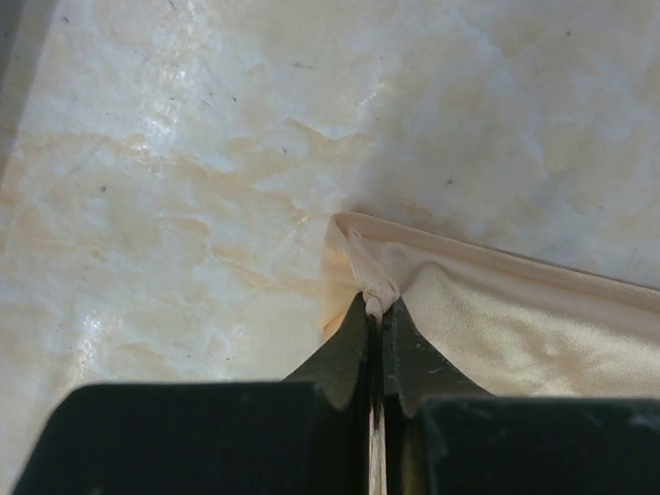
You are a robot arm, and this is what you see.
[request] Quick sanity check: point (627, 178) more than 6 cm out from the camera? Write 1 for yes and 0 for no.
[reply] 1
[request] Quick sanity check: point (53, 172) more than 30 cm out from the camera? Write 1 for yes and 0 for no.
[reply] 0
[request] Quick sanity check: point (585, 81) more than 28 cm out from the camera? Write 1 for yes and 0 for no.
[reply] 0
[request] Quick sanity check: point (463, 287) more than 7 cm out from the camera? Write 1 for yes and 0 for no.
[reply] 1
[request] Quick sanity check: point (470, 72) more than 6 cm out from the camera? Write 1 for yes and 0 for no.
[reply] 1
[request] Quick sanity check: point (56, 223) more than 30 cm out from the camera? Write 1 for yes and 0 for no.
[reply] 0
